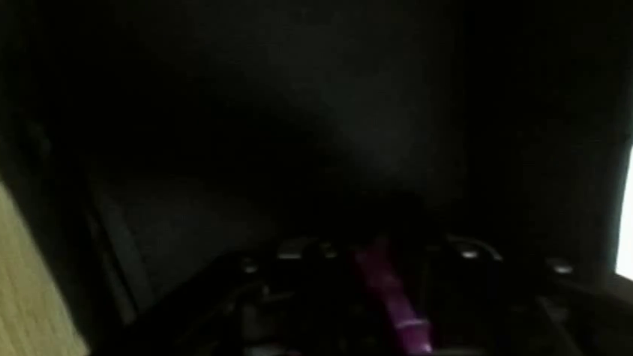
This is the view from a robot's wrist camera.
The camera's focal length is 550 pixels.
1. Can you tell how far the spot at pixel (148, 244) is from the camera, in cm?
The spot at pixel (148, 244) is at a depth of 16.8 cm.
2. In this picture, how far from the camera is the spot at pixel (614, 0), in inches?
Measured from the camera, the spot at pixel (614, 0) is 5.1 in away.
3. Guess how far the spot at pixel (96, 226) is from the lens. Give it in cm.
The distance from the camera to the spot at pixel (96, 226) is 15.7 cm.
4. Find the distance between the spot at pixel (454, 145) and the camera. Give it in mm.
The spot at pixel (454, 145) is at a depth of 202 mm.
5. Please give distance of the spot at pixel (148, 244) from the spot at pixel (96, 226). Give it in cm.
The vector from the spot at pixel (148, 244) to the spot at pixel (96, 226) has a length of 1.8 cm.
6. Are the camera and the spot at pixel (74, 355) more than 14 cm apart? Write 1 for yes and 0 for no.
1
